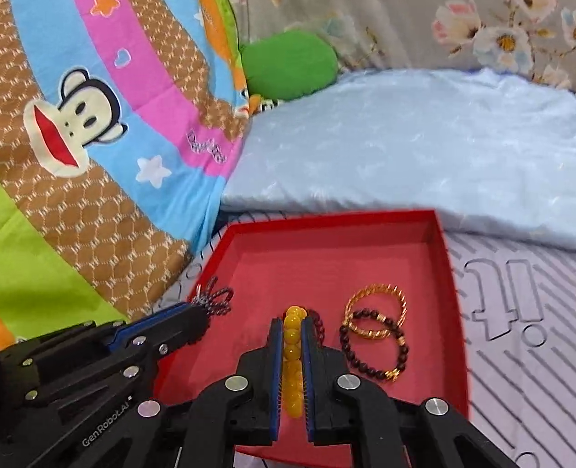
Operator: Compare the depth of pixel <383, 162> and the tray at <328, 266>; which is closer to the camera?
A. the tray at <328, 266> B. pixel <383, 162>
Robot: A
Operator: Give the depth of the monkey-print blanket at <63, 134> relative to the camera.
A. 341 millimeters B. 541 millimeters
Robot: A
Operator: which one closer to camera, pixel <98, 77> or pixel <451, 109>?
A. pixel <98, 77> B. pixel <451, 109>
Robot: A
